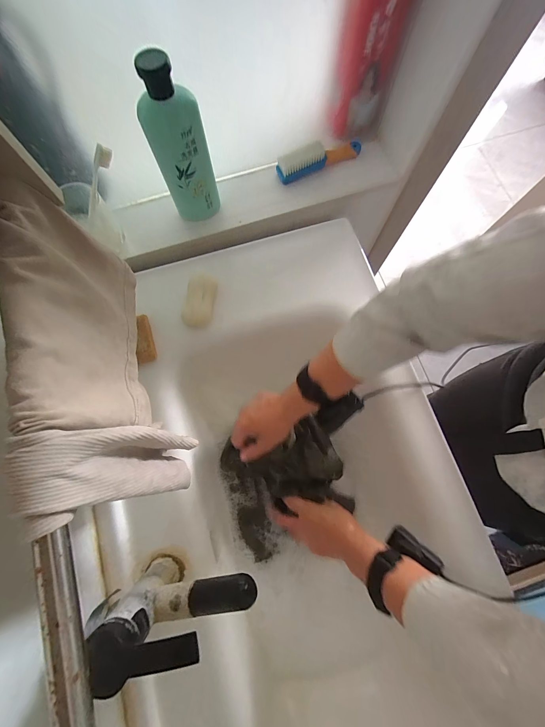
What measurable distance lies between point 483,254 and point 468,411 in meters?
0.391

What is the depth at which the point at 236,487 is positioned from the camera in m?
0.508

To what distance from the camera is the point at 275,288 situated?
49.4cm

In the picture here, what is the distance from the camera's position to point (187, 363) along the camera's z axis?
0.471 meters

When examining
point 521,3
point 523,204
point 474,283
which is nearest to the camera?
point 474,283

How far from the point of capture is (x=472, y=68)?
0.359 meters

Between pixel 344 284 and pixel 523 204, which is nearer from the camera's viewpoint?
pixel 344 284

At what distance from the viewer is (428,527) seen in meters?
0.448

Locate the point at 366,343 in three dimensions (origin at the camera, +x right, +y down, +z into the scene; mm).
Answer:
(106, -22, 326)

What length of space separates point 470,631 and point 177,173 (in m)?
0.620

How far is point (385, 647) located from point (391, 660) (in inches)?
0.62

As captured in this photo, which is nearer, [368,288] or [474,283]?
[474,283]

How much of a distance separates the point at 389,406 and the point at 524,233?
0.320 m

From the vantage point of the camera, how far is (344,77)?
1.619 ft

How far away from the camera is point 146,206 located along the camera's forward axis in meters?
0.513

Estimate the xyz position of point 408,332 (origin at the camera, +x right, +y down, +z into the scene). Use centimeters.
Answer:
(14.3, -3.3, 30.5)

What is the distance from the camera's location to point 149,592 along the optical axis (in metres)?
0.301

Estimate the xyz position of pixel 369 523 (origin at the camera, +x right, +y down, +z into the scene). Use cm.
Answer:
(16.7, 27.4, 49.8)

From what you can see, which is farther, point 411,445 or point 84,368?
point 411,445

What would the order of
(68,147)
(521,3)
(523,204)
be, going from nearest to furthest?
(521,3) → (68,147) → (523,204)

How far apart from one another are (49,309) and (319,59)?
528mm

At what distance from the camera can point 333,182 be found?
0.508m

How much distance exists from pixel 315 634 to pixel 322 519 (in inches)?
7.39
